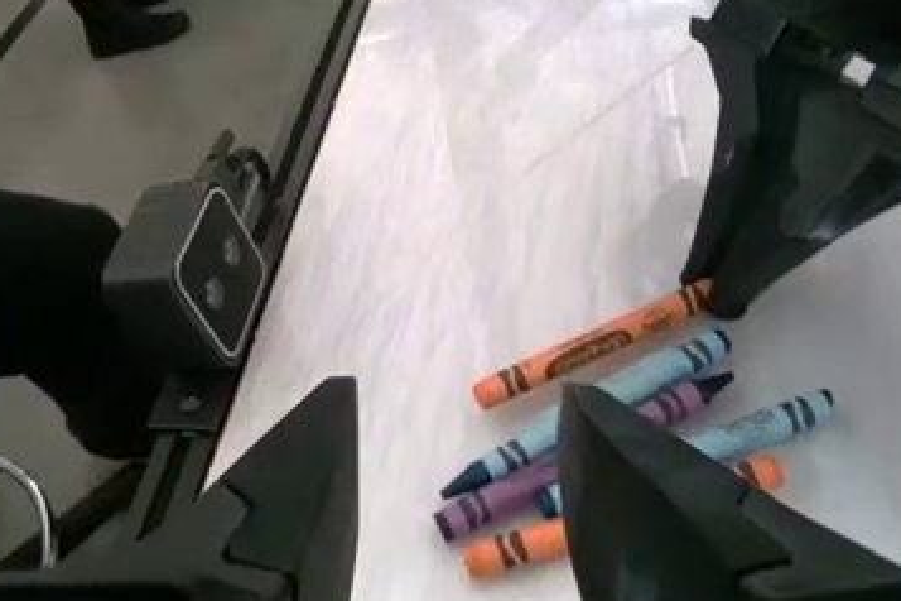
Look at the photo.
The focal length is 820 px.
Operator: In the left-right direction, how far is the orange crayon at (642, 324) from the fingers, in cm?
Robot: right: 6.8 centimetres
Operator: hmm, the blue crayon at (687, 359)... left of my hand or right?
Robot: right
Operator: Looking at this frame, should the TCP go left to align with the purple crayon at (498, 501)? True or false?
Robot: false
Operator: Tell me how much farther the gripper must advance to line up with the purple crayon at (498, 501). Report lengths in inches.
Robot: approx. 3.5 inches
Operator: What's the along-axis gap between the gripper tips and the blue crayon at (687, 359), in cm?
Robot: approx. 11.2 centimetres
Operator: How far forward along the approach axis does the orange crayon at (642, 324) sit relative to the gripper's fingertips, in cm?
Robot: approx. 12.6 centimetres
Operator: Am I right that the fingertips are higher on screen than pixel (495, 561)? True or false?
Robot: true
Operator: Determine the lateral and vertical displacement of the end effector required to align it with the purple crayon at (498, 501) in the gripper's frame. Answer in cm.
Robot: right: 2.2 centimetres; down: 7.7 centimetres
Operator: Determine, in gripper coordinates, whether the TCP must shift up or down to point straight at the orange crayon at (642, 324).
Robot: down
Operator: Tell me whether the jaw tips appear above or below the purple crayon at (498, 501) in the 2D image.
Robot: above
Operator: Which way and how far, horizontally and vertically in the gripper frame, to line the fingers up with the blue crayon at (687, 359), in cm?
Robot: right: 7.7 centimetres; down: 4.7 centimetres
